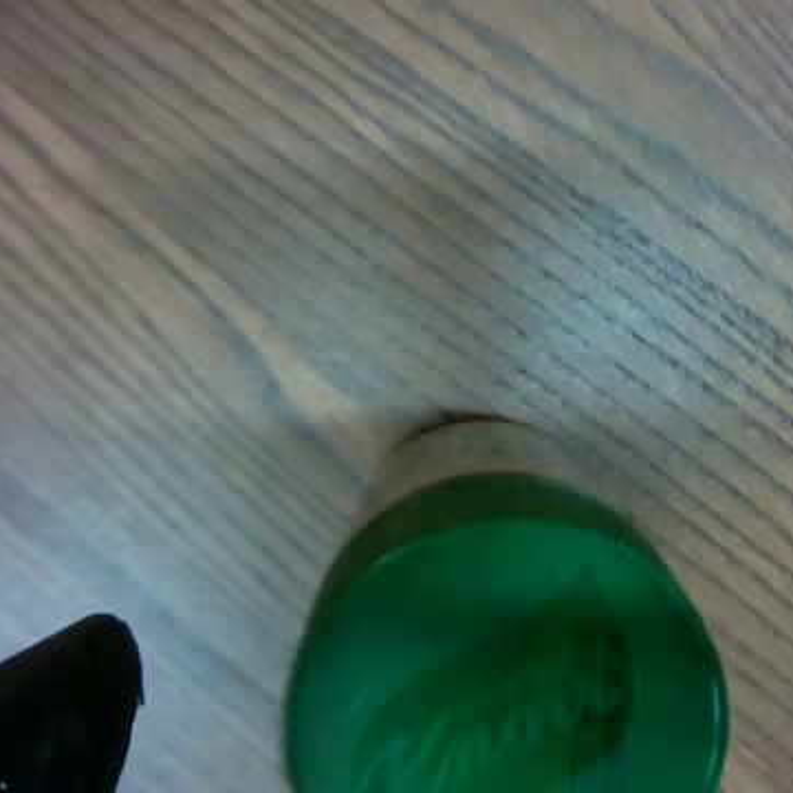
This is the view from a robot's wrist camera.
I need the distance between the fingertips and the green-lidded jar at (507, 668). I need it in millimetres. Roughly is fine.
7
